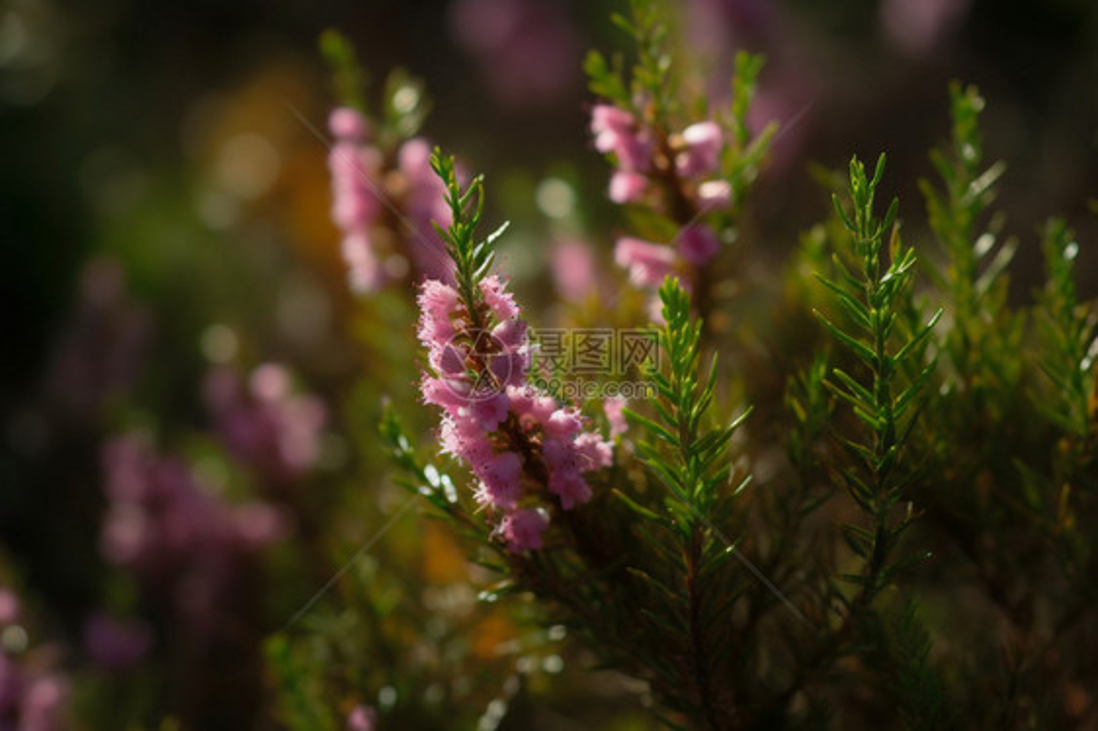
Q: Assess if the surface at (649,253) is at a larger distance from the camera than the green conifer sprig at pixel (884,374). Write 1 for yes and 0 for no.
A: 1
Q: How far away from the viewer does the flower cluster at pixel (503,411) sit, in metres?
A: 0.178
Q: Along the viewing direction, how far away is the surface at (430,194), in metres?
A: 0.243
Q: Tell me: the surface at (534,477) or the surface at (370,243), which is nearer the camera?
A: surface at (534,477)
